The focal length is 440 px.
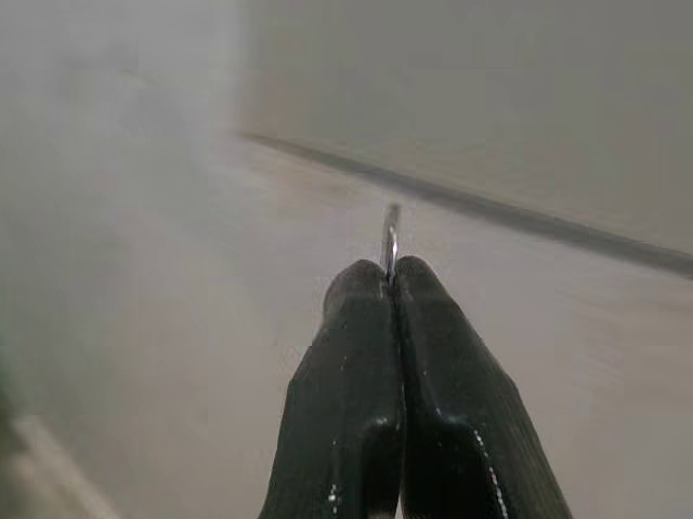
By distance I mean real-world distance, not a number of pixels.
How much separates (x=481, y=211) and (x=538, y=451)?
0.198 m

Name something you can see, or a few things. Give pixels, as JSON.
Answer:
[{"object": "keys", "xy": [391, 241]}]

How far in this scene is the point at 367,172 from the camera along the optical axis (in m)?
0.272

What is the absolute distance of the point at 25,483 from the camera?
86.6 cm

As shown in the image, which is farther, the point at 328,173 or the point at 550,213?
the point at 328,173

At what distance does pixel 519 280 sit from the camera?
0.795ft

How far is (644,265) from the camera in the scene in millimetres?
205

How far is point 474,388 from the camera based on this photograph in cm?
6.1

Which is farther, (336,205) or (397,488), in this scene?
(336,205)

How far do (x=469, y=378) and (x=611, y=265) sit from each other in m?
0.189

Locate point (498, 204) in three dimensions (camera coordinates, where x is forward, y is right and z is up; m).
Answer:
(0.236, 0.083, 0.027)

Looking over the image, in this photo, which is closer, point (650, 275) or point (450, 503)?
point (450, 503)

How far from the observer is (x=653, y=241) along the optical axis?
0.200 meters

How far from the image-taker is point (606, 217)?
0.208 metres

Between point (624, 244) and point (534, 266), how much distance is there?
43 mm

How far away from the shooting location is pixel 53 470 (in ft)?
2.895

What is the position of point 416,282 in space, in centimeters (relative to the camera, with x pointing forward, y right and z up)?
(8.2, 1.3, -0.5)

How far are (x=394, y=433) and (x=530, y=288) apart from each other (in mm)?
206
